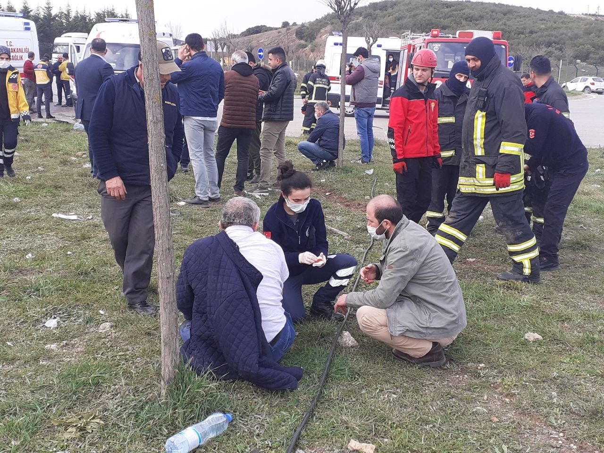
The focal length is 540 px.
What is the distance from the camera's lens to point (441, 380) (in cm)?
328

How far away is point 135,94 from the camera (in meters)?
3.82

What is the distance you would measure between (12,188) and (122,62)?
6.68 meters

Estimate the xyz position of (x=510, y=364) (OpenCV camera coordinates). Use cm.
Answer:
(133, 88, 342)

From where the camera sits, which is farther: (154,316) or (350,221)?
(350,221)

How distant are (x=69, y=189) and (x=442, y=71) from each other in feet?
31.7

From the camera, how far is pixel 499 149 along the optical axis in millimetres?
4566

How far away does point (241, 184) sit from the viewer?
297 inches

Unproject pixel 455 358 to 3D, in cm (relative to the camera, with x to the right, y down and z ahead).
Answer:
(101, 87, 354)

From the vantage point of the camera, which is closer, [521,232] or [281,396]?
[281,396]

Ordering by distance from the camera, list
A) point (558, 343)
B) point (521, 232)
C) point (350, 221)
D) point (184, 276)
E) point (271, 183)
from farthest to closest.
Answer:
point (271, 183), point (350, 221), point (521, 232), point (558, 343), point (184, 276)

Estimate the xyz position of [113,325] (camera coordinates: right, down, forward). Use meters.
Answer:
(-1.34, 0.70, 3.82)

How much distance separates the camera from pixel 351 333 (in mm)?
3854

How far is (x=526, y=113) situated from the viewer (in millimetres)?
5160

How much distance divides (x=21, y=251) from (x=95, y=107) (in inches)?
85.8

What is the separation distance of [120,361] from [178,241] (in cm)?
241

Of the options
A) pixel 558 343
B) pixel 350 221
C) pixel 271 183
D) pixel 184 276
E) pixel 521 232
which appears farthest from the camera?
pixel 271 183

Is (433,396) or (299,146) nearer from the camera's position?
(433,396)

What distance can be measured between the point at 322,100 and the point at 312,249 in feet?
24.6

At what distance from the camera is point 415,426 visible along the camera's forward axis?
2.79 meters

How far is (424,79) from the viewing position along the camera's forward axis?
17.5ft

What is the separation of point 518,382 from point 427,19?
66.8 meters

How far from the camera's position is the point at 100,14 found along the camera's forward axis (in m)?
51.1
